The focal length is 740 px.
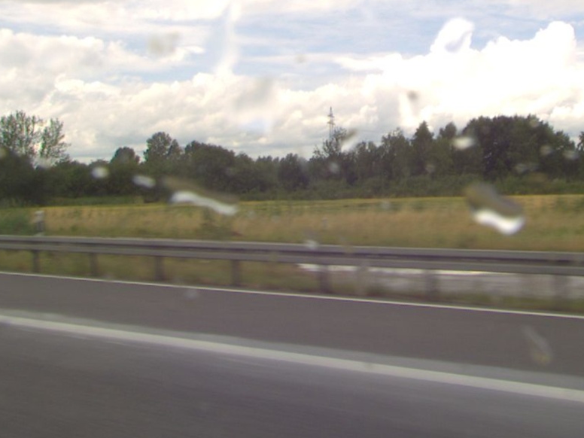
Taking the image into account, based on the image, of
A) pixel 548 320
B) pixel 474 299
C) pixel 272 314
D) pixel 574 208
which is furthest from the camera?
pixel 574 208

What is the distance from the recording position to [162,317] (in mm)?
9281

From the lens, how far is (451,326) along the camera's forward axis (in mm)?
8526

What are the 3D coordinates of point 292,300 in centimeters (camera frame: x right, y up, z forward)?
(2, -113, 1077)

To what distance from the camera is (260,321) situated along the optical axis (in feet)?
29.8

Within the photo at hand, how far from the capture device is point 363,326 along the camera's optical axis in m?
8.67

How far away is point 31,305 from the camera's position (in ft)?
34.8

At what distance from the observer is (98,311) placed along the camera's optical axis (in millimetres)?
9913

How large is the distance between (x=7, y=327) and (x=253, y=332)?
2.88 metres

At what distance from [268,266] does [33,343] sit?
866 cm

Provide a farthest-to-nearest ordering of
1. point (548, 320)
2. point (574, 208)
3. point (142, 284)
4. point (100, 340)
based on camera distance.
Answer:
point (574, 208), point (142, 284), point (548, 320), point (100, 340)

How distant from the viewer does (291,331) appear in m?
8.32

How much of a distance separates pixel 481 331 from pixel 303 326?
2023 millimetres

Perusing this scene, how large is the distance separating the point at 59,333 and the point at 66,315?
1.17 metres

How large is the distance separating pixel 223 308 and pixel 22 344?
294cm

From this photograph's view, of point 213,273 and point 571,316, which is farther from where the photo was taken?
point 213,273

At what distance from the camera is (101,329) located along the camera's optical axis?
28.5 feet

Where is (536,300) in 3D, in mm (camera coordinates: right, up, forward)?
(3626, -1157, 10754)

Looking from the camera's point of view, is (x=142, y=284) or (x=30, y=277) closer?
(x=142, y=284)

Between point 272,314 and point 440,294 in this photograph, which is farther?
point 440,294

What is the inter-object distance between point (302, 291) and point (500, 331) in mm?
4418

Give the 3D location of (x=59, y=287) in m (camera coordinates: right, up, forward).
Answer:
(-3.87, -1.10, 12.75)

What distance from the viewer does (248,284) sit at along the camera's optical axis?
13.5 m
